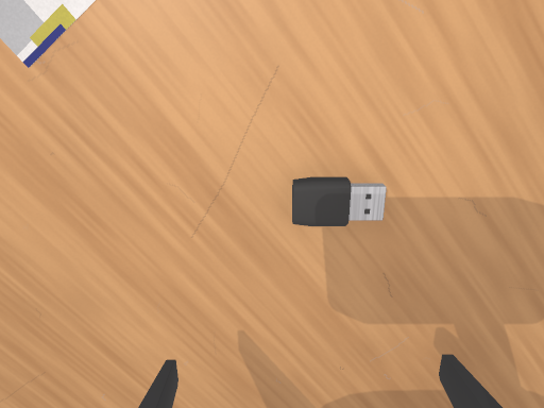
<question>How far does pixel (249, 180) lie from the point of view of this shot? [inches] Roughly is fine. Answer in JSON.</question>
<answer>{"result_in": 5}</answer>
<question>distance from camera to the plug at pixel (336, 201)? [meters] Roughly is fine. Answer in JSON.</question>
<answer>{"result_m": 0.12}</answer>
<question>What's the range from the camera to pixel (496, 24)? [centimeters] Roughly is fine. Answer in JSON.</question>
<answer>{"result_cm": 11}</answer>
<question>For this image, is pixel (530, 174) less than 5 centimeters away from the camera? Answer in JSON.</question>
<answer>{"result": false}</answer>
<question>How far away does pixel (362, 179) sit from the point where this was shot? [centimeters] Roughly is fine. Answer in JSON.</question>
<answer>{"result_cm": 13}</answer>
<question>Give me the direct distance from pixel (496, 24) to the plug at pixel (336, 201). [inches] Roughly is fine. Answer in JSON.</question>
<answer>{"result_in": 3}</answer>
